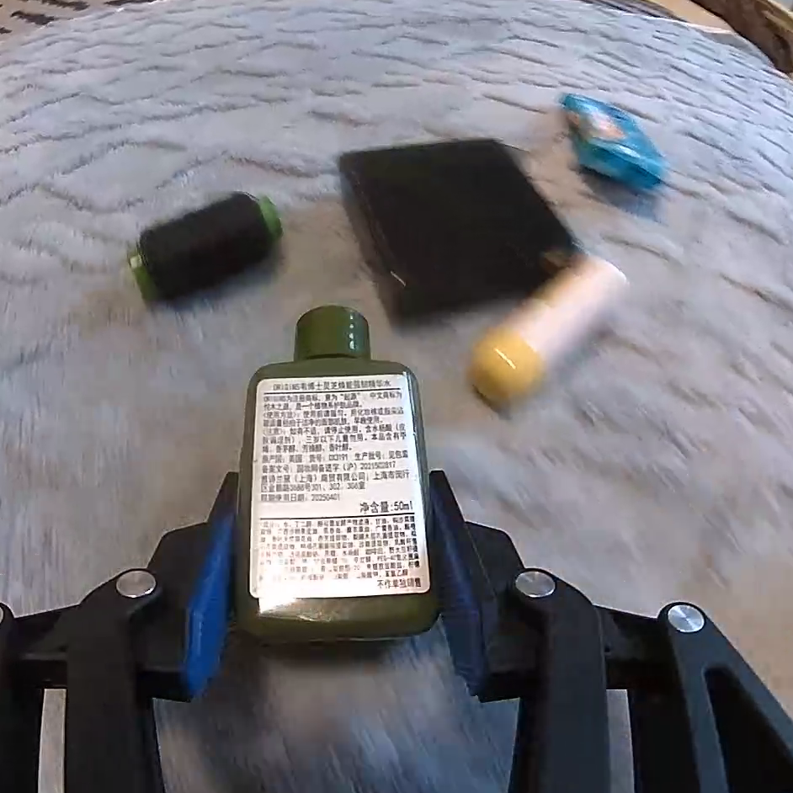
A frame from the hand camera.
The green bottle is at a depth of 9.7cm.
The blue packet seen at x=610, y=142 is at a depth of 20.7cm.
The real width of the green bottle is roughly 3.8cm.
